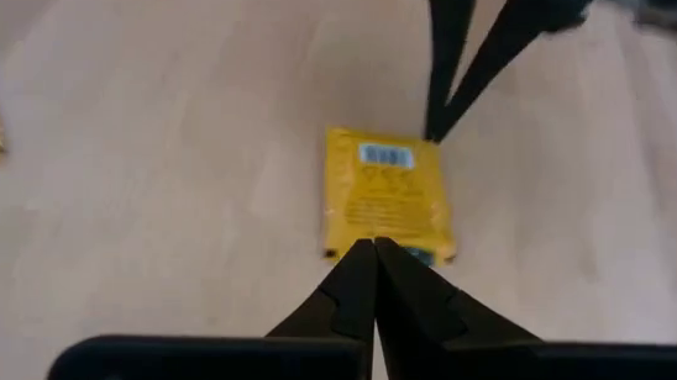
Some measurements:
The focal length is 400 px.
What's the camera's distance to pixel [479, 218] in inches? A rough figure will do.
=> About 9 inches
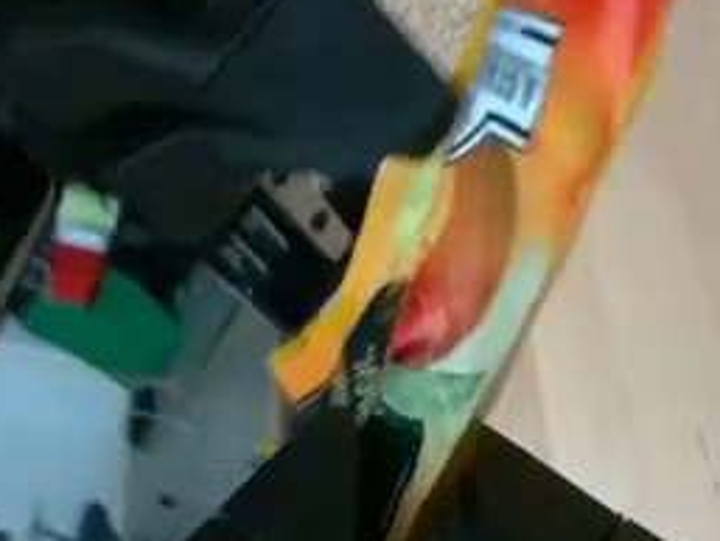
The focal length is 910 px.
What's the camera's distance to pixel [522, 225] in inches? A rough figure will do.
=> About 4 inches
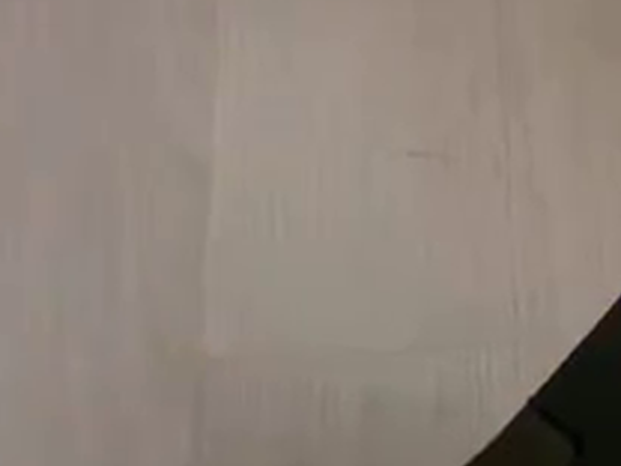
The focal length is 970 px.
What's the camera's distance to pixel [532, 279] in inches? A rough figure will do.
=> About 6 inches
